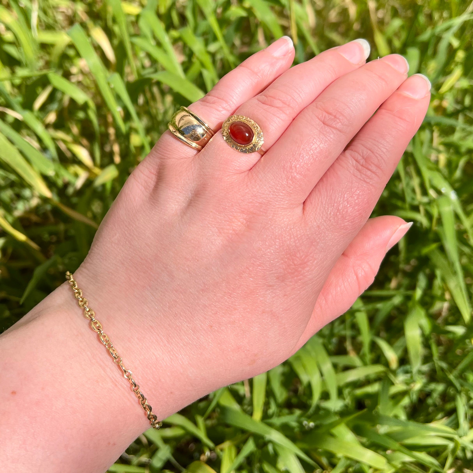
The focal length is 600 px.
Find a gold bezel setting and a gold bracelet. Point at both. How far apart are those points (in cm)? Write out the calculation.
Gold bezel setting: at (253, 127), depth ≈ 22.7 cm
Gold bracelet: at (112, 352), depth ≈ 21.7 cm
Offset across the image ≈ 9.8 cm
Depth offset = 22.7 - 21.7 = 1.0 cm
Total distance = √(offset across the image² + depth offset²) = √(9.8² + 1.0²) = 9.9 cm
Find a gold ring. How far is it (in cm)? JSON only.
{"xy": [190, 128], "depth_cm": 23.3}
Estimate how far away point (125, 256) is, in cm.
23.1
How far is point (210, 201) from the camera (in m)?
0.227
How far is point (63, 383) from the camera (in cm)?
21.0
